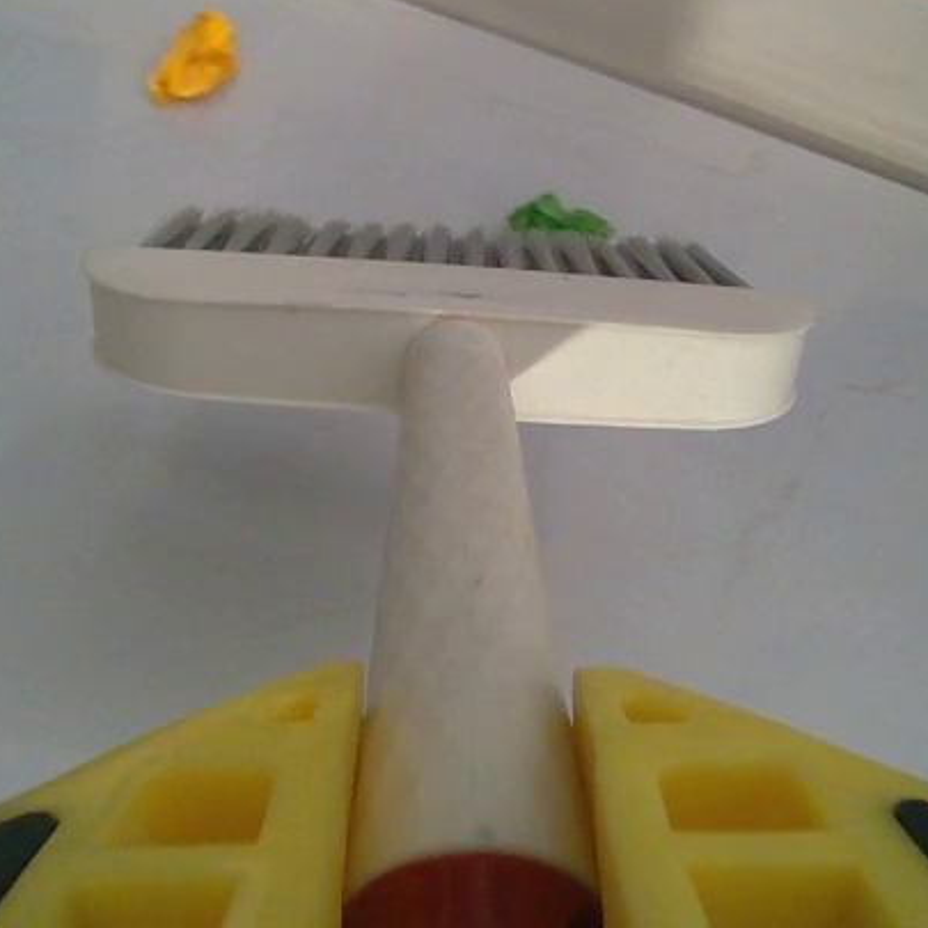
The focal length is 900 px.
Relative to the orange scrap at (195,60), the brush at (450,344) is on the right in the image.
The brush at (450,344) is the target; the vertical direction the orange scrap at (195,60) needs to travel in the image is down.
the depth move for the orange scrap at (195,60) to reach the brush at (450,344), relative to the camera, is closer
